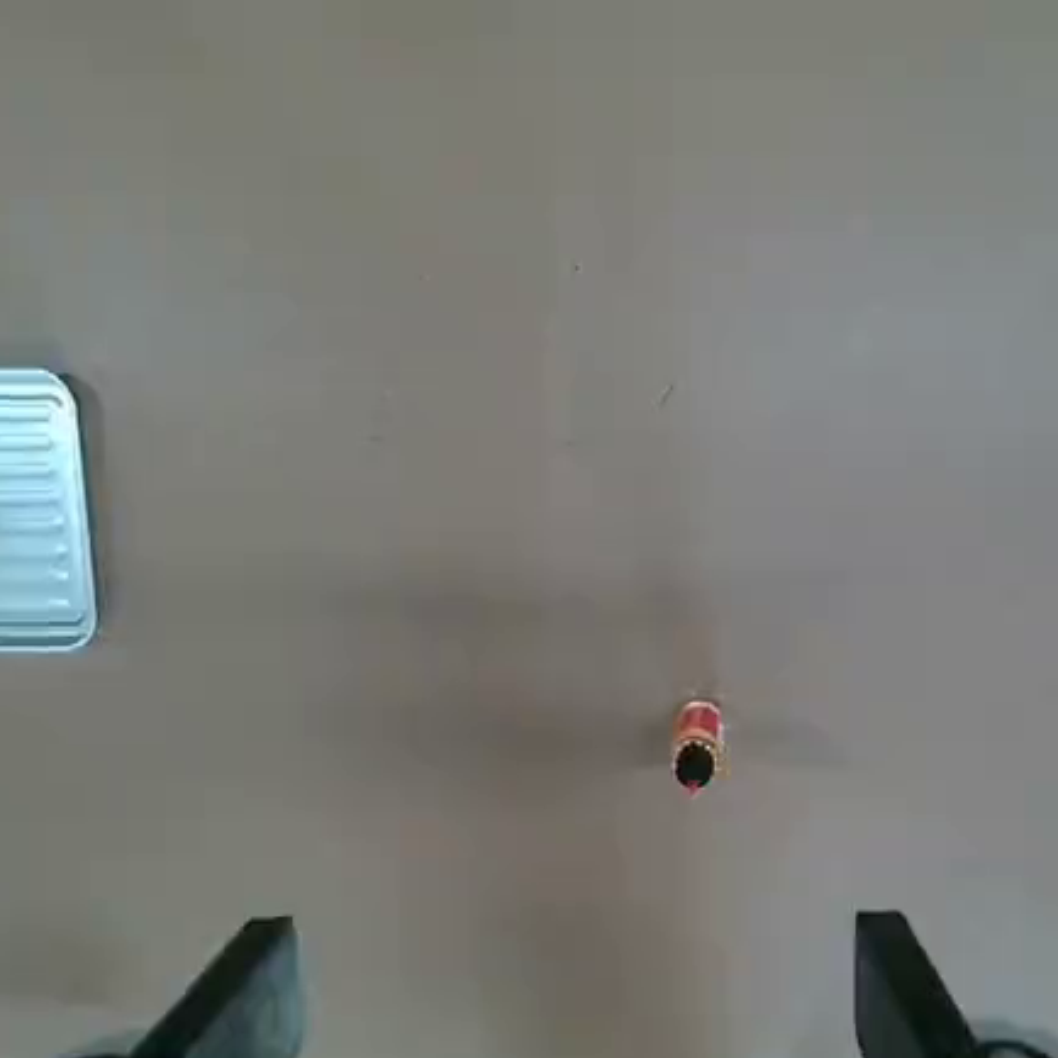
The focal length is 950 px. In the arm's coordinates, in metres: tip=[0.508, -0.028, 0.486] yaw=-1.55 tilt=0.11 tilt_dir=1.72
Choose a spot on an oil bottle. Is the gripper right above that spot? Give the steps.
Oil bottle: at (695, 742)
Spot straight below the gripper: (706, 576)
Error right in the picture: about -0.003 m
Error up in the picture: about -0.091 m
Picture right, in the arm's axes = (cos(yaw), sin(yaw)) = (cos(-1.55), sin(-1.55)) = (0.021, -1.000)
Picture up, in the arm's axes = (-sin(yaw), cos(yaw)) = (1.000, 0.021)
Move = error right * picture right + error up * picture up = -0.003 * (0.021, -1.000) + (-0.091) * (1.000, 0.021) = (-0.091, 0.001) m
Goal = tip + move = (0.508, -0.028) + (-0.091, 0.001) = (0.417, -0.027) m
Distance to move = sqrt((-0.091)^2 + 0.001^2) = 0.091 m
Lined up (within 0.02 m)? 0.091 >= 0.02, so no
